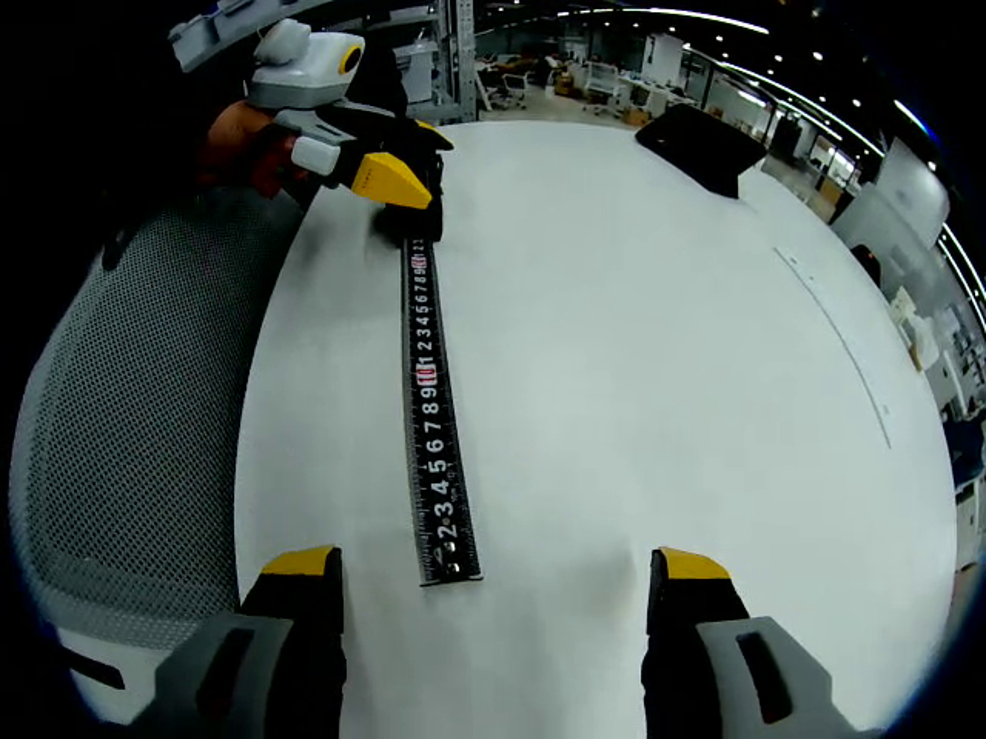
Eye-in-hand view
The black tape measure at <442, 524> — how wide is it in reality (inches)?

0.9 inches

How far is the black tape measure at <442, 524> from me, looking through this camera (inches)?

5.2 inches

